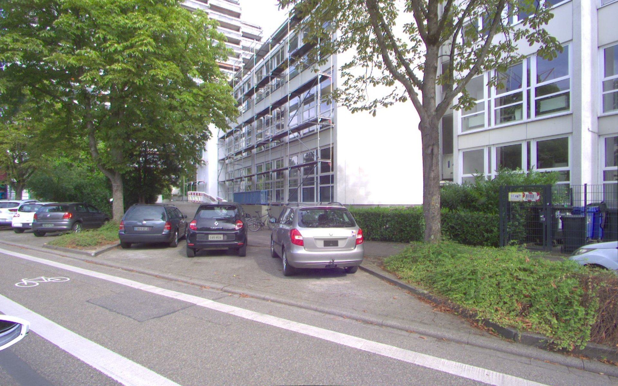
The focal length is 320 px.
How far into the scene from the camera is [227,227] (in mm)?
8785

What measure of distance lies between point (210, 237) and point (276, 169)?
13.2 m

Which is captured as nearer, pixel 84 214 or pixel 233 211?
pixel 233 211

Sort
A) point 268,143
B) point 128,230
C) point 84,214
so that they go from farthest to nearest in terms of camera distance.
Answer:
point 268,143 > point 84,214 > point 128,230

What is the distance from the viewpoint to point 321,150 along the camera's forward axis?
1678 cm

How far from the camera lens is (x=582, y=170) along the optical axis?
12.8m

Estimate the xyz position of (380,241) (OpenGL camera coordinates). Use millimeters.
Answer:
(2695, -1566, -11975)

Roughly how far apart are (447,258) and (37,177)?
111ft

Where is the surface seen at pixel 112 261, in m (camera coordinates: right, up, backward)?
(-4.99, -1.53, -8.02)

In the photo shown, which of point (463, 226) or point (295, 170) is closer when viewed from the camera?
point (463, 226)

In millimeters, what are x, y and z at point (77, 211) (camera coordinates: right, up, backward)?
(-10451, -562, -14263)

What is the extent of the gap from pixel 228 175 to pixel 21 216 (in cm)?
1716

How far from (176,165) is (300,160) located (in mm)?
8271

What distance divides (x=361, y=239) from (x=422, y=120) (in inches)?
112

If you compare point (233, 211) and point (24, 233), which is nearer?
point (233, 211)

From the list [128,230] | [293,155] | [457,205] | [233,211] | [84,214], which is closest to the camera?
[233,211]

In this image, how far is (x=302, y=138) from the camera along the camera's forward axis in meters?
18.3

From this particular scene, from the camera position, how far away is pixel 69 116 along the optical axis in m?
15.2

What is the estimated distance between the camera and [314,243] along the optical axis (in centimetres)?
603

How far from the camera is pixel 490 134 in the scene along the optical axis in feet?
52.3

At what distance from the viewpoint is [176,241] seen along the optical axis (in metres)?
10.8

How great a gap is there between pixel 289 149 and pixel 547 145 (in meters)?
13.9

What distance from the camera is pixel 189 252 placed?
28.6 ft
